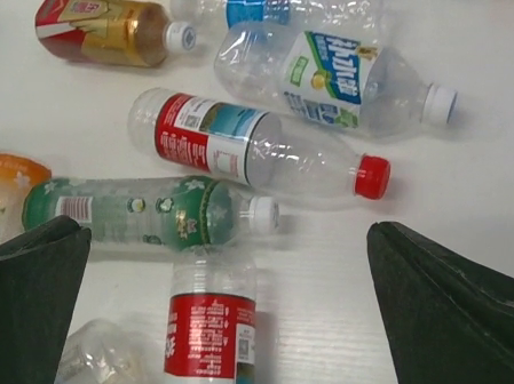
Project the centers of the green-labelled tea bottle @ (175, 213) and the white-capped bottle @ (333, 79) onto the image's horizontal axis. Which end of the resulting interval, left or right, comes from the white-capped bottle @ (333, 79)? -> Right.
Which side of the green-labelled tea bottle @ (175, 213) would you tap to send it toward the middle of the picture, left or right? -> Left.
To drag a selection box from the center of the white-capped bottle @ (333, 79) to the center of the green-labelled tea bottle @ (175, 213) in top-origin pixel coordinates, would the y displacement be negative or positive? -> Positive.
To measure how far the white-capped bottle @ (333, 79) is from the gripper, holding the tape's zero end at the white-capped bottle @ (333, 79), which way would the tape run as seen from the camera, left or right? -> Left.
